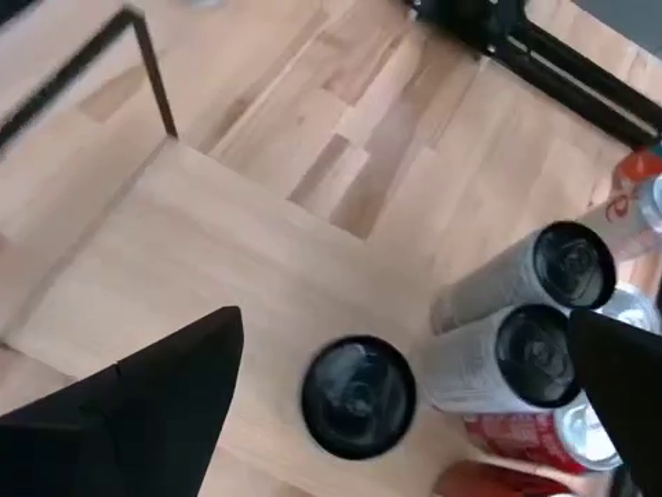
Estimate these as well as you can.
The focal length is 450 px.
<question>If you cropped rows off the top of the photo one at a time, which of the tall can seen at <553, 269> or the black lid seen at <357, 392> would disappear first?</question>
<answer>the tall can</answer>
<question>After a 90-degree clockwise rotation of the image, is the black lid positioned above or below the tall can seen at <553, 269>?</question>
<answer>above</answer>
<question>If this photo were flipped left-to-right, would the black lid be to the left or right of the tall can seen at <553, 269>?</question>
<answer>right</answer>
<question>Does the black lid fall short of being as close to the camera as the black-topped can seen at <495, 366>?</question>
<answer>yes</answer>
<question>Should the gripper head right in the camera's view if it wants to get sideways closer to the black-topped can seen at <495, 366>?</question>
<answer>yes</answer>
